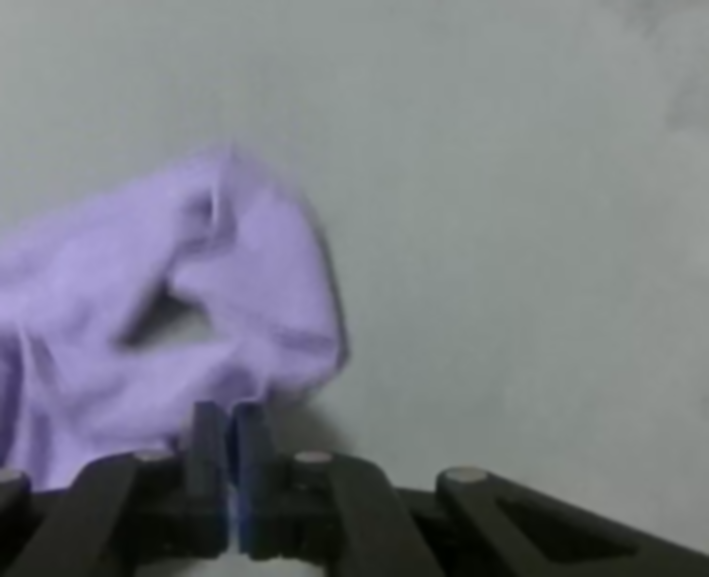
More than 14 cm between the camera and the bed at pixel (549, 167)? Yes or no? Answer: Yes
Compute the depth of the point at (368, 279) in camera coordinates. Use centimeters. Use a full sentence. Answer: The point at (368, 279) lies at roughly 22 cm from the camera.
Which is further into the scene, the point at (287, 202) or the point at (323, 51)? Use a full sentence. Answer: Checking the point at (287, 202) against the point at (323, 51), the farther from the camera turns out to be the point at (323, 51).
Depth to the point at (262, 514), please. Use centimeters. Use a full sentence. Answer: Measured from the camera, the point at (262, 514) is 9 cm away.
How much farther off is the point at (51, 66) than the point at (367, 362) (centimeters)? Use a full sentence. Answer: Measured from the camera, the point at (51, 66) sits behind the point at (367, 362) by 13 cm.
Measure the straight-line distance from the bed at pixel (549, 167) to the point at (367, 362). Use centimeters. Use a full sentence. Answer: The Euclidean distance from the bed at pixel (549, 167) to the point at (367, 362) measures 9 cm.
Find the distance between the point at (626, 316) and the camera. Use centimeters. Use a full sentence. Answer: The camera is separated from the point at (626, 316) by 20 cm.
